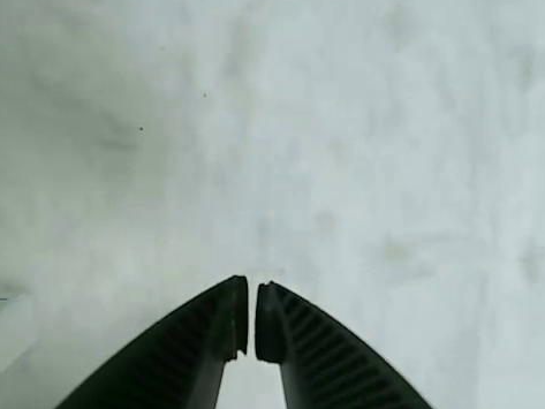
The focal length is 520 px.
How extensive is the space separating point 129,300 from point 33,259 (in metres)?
0.04

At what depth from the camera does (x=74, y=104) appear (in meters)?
0.18

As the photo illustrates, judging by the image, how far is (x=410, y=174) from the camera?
7.20 inches

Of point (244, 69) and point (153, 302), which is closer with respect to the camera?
point (244, 69)

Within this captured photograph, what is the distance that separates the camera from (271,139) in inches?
7.17

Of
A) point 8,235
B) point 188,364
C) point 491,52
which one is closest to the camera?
point 188,364

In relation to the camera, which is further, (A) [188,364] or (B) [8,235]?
(B) [8,235]

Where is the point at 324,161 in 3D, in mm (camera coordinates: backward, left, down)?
(-183, -18, -15)

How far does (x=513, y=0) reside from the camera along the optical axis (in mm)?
169

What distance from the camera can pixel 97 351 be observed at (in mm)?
203

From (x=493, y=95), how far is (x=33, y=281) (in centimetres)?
17.8

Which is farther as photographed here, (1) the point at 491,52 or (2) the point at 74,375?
(2) the point at 74,375

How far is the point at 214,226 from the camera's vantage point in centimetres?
19.0

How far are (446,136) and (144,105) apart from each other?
0.10 m

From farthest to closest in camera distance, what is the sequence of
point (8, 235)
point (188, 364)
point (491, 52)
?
1. point (8, 235)
2. point (491, 52)
3. point (188, 364)

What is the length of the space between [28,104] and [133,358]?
4.64 inches

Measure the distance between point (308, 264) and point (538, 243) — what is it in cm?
8.4

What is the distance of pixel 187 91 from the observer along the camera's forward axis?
0.18 m

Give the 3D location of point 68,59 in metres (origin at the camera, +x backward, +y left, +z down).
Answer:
(-0.179, 0.068, -0.048)

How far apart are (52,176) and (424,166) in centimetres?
13.2

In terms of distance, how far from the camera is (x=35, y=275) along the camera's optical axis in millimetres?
197

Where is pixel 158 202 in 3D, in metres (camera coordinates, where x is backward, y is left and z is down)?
(-0.189, 0.041, -0.001)

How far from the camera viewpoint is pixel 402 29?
0.17 meters
